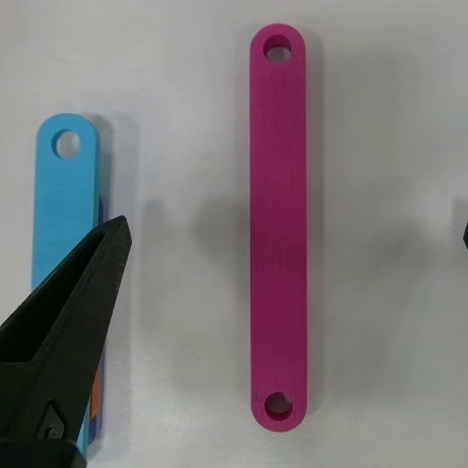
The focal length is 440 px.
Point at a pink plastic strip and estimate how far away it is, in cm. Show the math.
Location: (277, 73)
Edge pixels: (250, 228), (306, 227)
Span in the image = sqrt((306 - 250)**2 + (228 - 227)**2) = 56 px
Actual span ~ 1.7 cm
Distance = focal length * actual span / span in the image = 440 * 1.7 / 56 = 13.4 cm
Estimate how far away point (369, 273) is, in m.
0.141
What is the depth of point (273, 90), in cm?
13.7
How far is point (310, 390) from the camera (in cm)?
14.1
